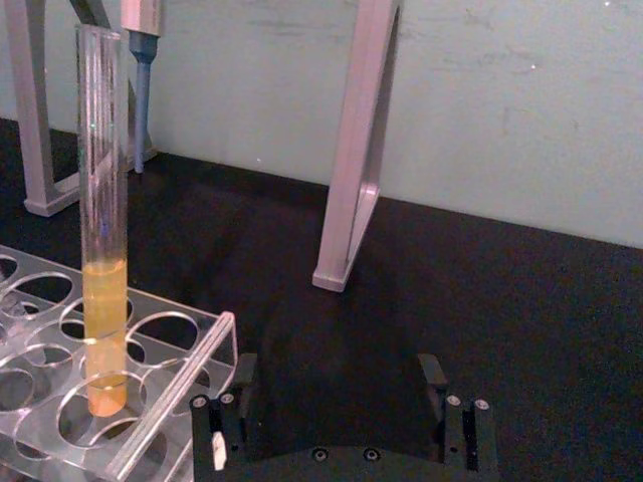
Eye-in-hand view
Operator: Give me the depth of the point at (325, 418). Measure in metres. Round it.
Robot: 0.23
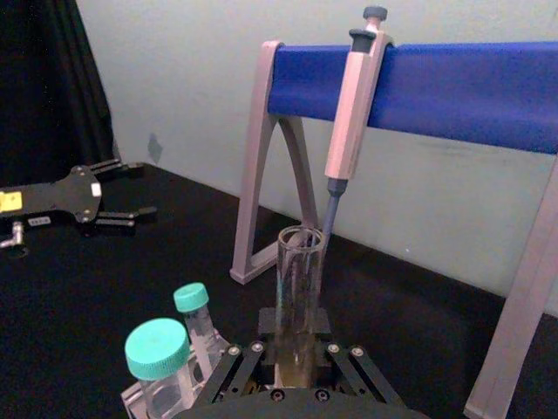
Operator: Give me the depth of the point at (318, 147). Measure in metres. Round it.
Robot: 0.50
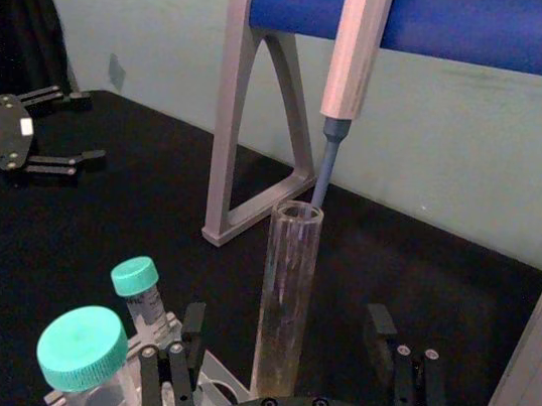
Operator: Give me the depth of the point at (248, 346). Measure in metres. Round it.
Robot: 0.31
